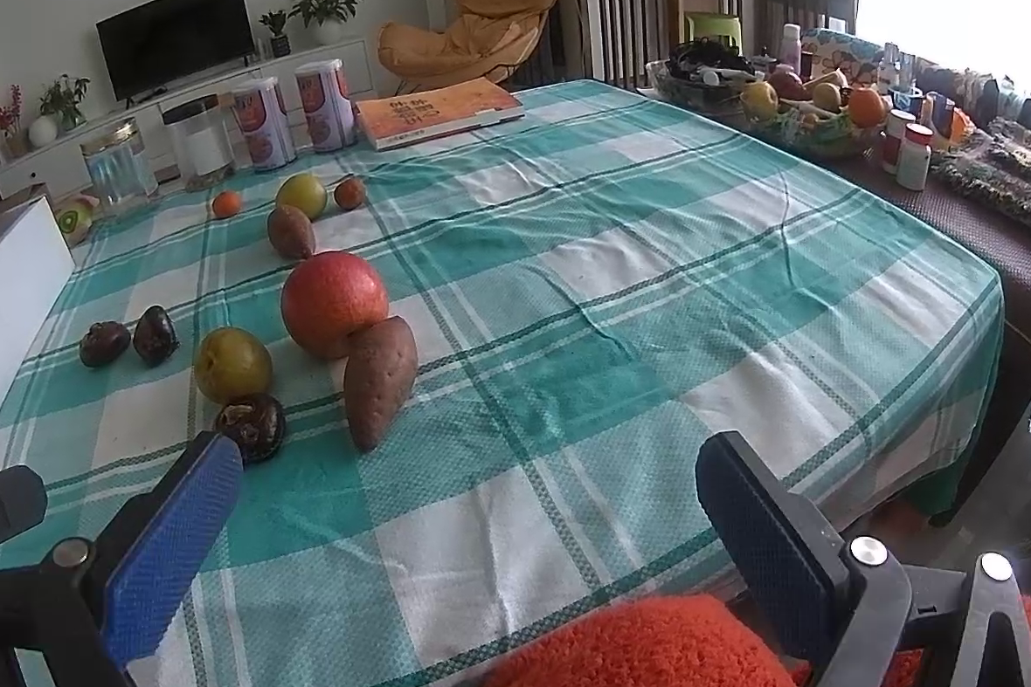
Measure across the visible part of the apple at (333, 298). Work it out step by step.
Physical size ≈ 6.6 cm
Opposite edges: (291, 337), (370, 266)
Size in pixels = √((370 - 291)² + (337 - 266)²) = 106 px
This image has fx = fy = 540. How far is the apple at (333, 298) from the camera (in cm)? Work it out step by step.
Distance = focal length · physical size / size in pixels = 540 · 6.6 / 106 = 33.6 cm
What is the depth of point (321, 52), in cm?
270.6
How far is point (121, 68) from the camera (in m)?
2.401
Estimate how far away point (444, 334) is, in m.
0.348
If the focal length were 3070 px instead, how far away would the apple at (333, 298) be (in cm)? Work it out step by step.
Distance = focal length · physical size / size in pixels = 3070 · 6.6 / 106 = 191.2 cm
